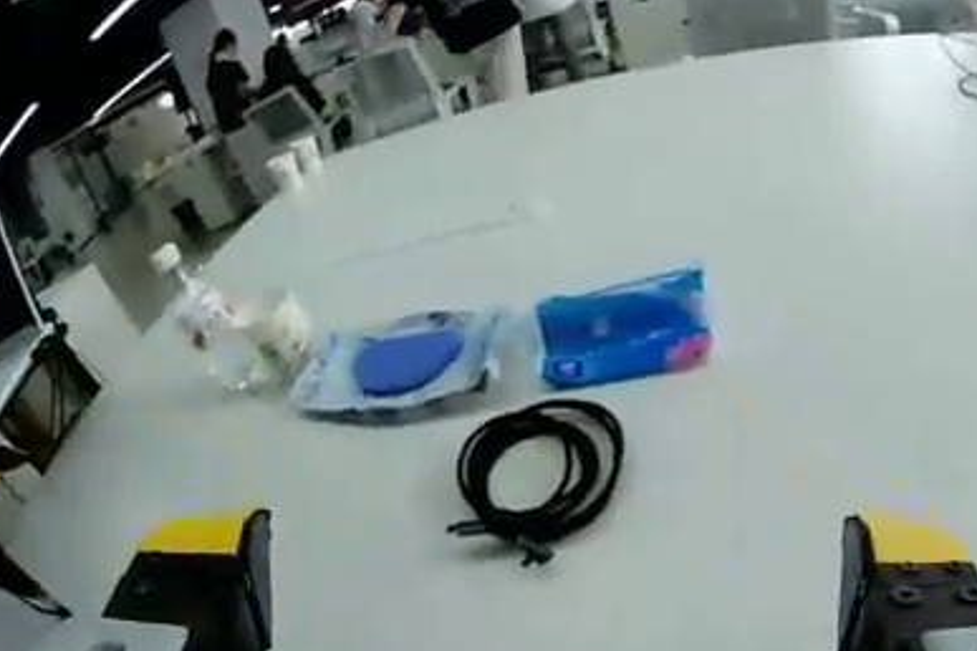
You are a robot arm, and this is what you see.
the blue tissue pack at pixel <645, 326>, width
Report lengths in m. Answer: 0.072 m
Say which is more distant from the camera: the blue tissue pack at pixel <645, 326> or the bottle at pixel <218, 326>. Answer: the bottle
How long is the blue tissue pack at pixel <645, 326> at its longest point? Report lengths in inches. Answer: 4.9 in
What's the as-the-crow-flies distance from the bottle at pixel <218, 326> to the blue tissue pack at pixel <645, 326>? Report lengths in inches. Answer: 16.8 in
